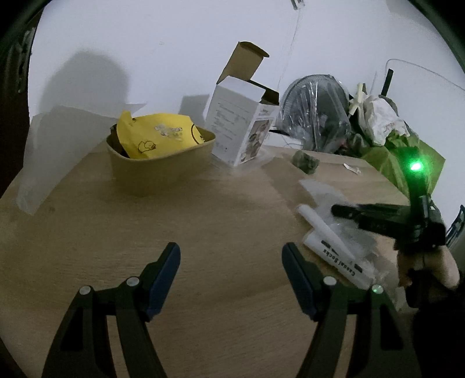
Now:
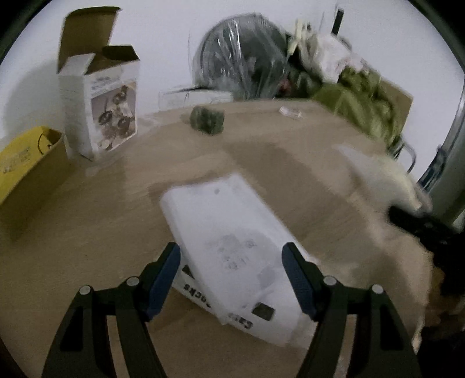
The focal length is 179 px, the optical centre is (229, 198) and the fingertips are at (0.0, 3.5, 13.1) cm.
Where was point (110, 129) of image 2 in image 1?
[250, 147]
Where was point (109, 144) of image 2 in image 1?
[244, 157]
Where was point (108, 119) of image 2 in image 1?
[252, 139]
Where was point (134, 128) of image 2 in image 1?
[257, 152]
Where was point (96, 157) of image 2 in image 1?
[234, 163]
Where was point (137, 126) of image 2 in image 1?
[258, 151]
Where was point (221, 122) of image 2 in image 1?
[316, 167]
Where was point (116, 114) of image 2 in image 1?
[257, 138]
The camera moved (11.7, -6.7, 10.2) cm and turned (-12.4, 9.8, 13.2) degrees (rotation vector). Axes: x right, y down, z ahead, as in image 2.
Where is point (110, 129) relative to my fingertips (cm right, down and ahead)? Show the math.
In image 1: (250, 147)
Lens distortion: too large to triangulate
Estimated depth ≈ 18.9 cm
Right of the camera ≈ -16.1 cm
Down from the camera ≈ -9.3 cm
Offset = (right, down, depth) − fingertips = (-16.1, -9.3, 18.9) − (0.0, 3.5, 13.1) = (-16.1, -12.8, 5.8) cm
Would closing now pinch that exact spot? no
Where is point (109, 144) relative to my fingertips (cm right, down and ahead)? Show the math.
In image 1: (244, 157)
Lens distortion: too large to triangulate
Estimated depth ≈ 20.1 cm
Right of the camera ≈ -16.9 cm
Down from the camera ≈ -7.6 cm
Offset = (right, down, depth) − fingertips = (-16.9, -7.6, 20.1) − (0.0, 3.5, 13.1) = (-16.9, -11.1, 7.0) cm
Would closing now pinch that exact spot? no
